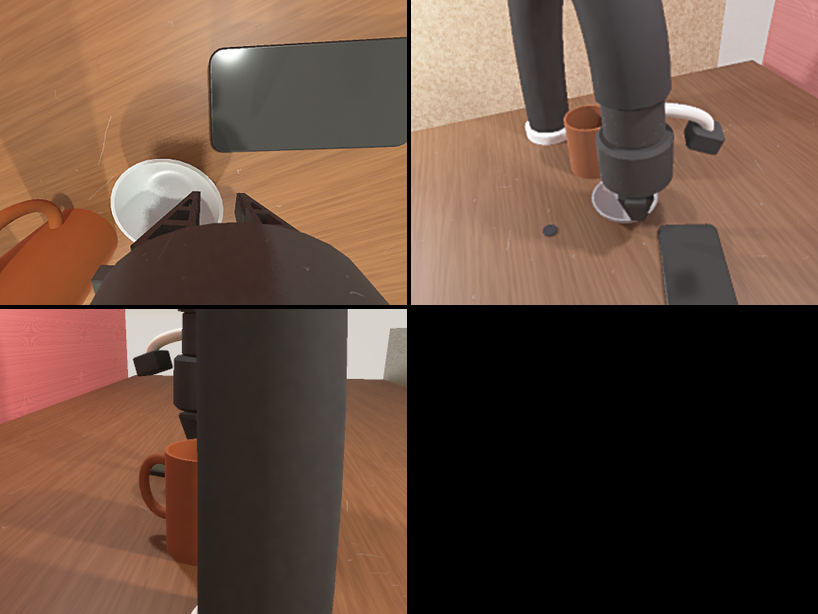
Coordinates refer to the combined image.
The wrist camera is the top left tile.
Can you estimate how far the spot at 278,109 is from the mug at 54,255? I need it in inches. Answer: roughly 8 inches
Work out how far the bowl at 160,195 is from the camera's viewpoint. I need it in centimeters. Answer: The camera is 15 centimeters from the bowl at 160,195.
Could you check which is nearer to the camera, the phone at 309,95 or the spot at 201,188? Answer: The phone at 309,95 is closest.
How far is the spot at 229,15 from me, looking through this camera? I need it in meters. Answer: Depth: 0.11 meters.
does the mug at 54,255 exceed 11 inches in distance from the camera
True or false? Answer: False.
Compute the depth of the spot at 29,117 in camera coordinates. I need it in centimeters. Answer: The depth is 14 centimeters.
